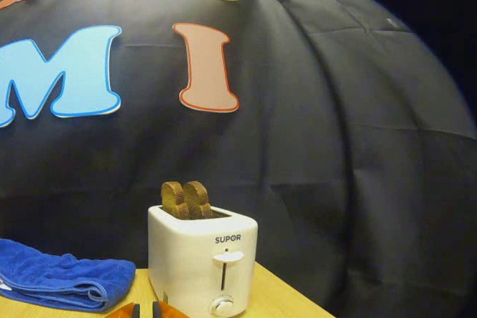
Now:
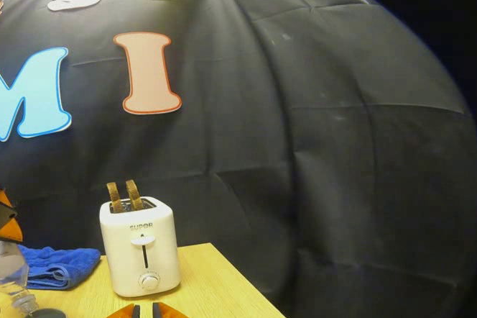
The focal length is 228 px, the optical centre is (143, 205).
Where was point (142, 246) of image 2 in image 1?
[224, 263]
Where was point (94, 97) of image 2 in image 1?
[146, 83]
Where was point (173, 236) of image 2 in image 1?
[253, 253]
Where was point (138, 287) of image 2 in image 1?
[206, 313]
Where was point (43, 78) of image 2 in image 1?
[89, 55]
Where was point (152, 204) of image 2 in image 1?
[222, 213]
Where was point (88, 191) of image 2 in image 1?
[127, 190]
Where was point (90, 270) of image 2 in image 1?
[127, 287]
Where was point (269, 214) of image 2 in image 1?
[319, 233]
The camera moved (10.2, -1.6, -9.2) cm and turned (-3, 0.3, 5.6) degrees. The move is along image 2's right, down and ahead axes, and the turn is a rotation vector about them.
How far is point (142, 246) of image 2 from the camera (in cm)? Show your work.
Match in image 1: (224, 263)
Lens distortion: too large to triangulate
Depth by eye ≈ 34.8 cm
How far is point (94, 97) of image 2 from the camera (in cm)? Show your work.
Match in image 1: (146, 83)
Lens distortion: too large to triangulate
Depth by eye ≈ 51.9 cm
